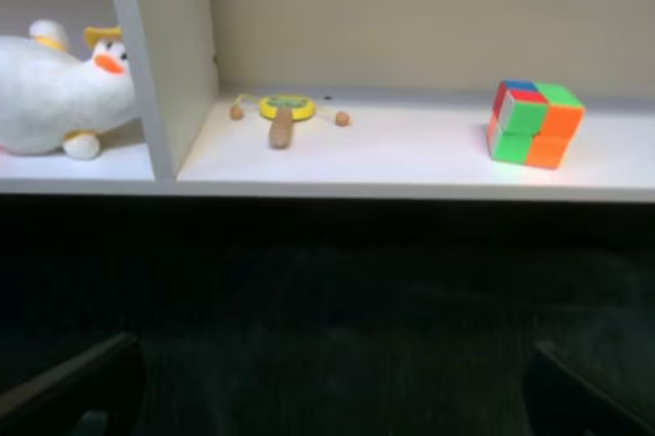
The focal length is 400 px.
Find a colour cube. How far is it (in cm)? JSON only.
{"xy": [539, 110], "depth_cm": 28.5}
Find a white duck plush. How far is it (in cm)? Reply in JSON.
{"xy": [46, 98], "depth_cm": 23.9}
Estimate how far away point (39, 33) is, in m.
0.253
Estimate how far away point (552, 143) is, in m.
0.298
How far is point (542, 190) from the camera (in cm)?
29.1
